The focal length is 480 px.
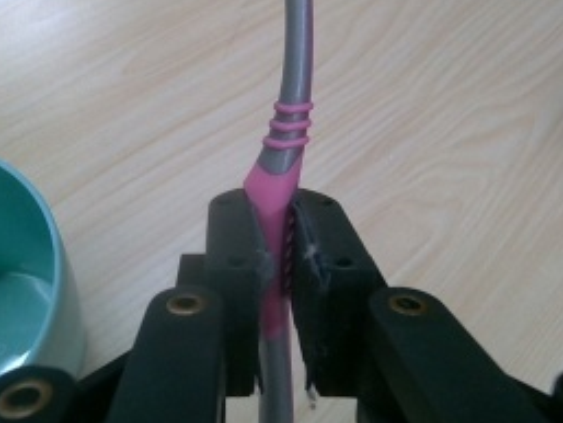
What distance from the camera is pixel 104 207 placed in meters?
0.24

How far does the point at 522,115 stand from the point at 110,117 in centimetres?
26.9

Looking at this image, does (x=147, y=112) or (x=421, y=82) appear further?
(x=421, y=82)

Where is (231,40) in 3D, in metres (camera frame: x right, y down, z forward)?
(-0.034, -0.112, 0.307)

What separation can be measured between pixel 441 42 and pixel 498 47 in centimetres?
4.6

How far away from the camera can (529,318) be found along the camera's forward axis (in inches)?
10.55

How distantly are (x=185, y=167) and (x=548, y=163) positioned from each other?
9.12 inches

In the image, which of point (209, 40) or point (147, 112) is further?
point (209, 40)

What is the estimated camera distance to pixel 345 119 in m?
0.30

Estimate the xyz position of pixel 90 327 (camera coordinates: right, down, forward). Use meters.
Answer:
(-0.088, 0.053, 0.211)

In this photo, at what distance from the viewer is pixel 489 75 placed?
0.35 meters

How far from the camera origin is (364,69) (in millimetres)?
323

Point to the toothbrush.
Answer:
(283, 145)

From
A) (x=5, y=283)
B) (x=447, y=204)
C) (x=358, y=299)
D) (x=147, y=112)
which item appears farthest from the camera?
(x=447, y=204)

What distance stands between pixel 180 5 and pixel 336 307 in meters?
0.29

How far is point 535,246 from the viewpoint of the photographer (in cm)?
29.0

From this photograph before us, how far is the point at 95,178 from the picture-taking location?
0.797 ft

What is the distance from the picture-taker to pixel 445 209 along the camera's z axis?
0.29m
